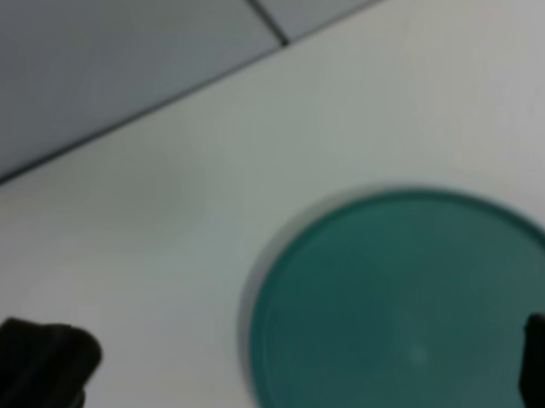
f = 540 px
Query: Estimate depth: the teal plate at pixel <407, 305>. (in centimeters) Roughly is fine. Leave out the unit.
Result: 35
Query: Work out how far the teal plate at pixel <407, 305> is from the spot at pixel <107, 51>. (in centimeters) Roughly is fine. Leave out the unit.
Result: 24
Query: Any idea how far the spot at pixel <411, 128> is from the spot at pixel <322, 73> (centimeters)? Roughly is fine. Leave out the unit.
Result: 7
Query: How far apart are the spot at pixel <379, 99> and the spot at pixel <438, 237> in real space, point to point (centimeters)? Roughly is fine. Leave out the unit.
Result: 10
Query: What's the camera's distance to the spot at pixel <69, 121> (centimeters)? Roughly is fine. Leave out the unit.
Result: 38
